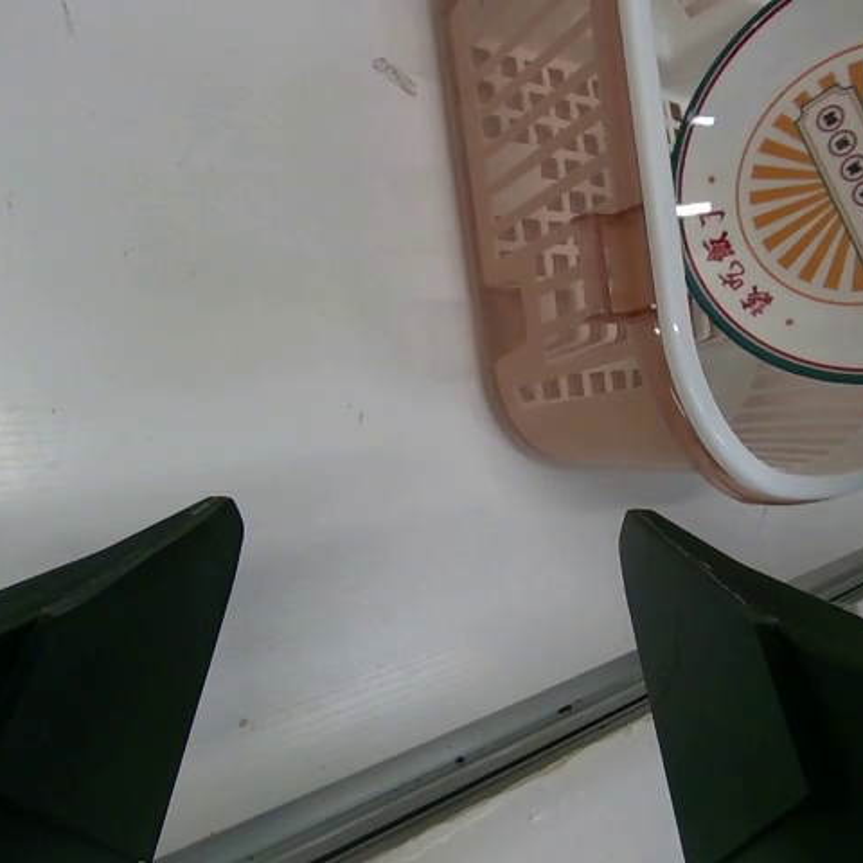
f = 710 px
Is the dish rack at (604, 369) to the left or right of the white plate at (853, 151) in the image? Left
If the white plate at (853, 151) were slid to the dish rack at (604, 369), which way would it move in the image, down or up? Down
